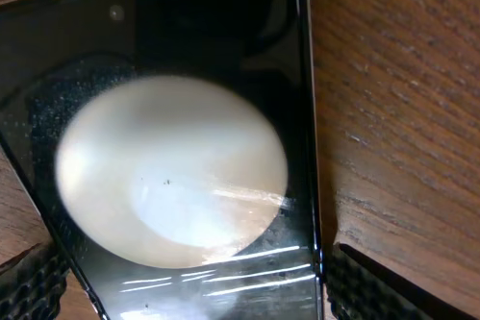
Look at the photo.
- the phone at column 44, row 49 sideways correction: 3 centimetres to the left
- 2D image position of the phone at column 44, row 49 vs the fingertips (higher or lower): higher
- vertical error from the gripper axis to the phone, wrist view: 6 centimetres up
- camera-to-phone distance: 6 centimetres
